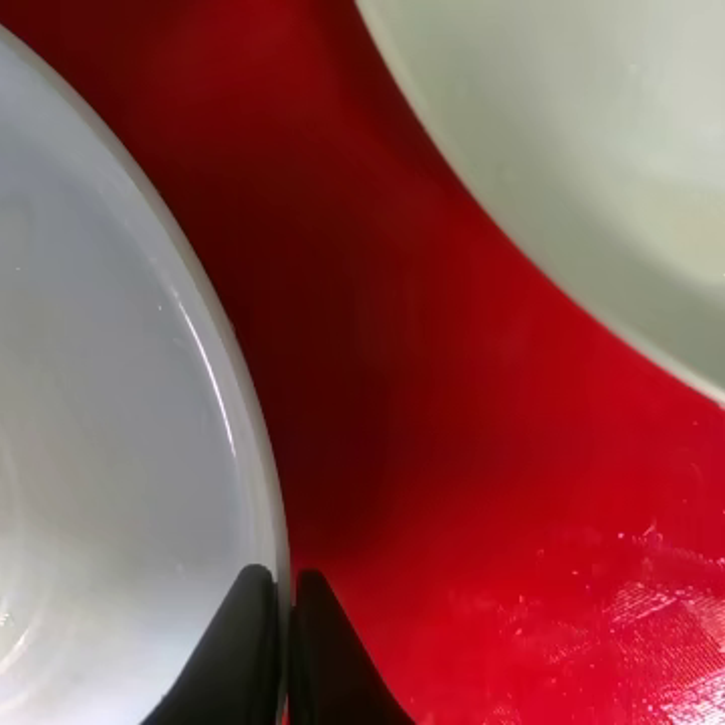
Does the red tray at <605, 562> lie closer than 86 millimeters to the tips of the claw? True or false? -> true
